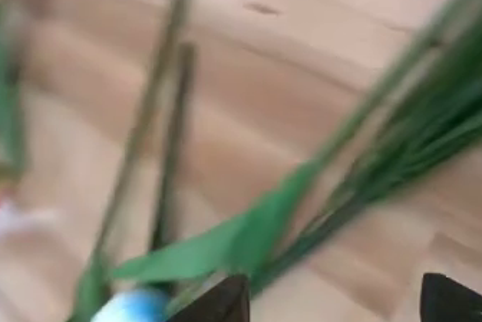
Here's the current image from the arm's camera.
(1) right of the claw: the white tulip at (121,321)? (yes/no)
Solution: no
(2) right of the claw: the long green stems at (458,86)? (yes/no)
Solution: yes
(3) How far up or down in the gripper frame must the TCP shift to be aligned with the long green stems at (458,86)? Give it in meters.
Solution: Up by 0.042 m.
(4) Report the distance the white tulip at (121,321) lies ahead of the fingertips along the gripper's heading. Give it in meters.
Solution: Roughly 0.098 m.
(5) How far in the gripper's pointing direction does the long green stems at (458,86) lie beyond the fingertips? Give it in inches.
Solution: 2.3 in.
